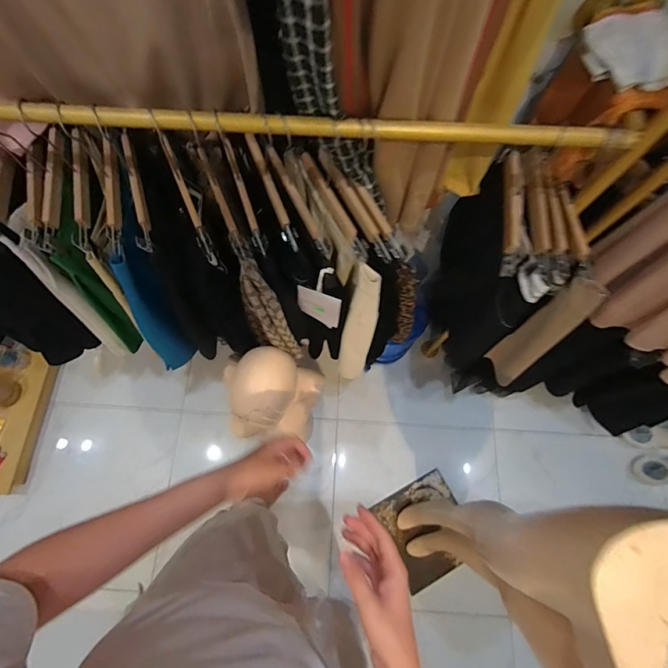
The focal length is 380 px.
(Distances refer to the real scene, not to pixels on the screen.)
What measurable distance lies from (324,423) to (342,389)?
0.468ft

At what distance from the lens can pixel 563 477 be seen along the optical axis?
1.40 meters

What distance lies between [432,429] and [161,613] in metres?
1.16

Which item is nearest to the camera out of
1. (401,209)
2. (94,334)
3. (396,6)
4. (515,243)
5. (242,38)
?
(396,6)

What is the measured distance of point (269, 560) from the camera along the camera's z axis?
58.9 centimetres

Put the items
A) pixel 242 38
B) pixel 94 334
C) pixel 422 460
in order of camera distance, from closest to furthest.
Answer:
1. pixel 242 38
2. pixel 94 334
3. pixel 422 460

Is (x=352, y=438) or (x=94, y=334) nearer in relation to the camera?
(x=94, y=334)

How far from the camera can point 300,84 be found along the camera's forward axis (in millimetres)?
471

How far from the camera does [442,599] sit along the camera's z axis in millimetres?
1299

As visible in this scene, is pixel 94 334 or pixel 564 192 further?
pixel 94 334

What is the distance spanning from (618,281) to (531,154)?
297 millimetres

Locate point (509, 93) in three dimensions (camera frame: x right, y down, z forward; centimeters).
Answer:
(28.6, -39.3, 62.2)

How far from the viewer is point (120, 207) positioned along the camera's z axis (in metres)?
0.66

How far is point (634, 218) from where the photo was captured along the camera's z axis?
0.68 metres

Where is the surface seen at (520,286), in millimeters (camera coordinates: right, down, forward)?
(338, -86, 704)

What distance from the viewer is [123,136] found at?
2.193 ft

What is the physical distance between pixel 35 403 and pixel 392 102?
152.7 centimetres

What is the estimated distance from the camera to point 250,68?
0.55 m

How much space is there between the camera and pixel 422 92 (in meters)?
0.51

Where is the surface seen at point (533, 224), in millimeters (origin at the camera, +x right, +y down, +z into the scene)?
(351, -194, 680)

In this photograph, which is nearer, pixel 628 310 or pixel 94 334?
pixel 628 310

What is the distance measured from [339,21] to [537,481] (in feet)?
4.96

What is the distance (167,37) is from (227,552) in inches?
29.93
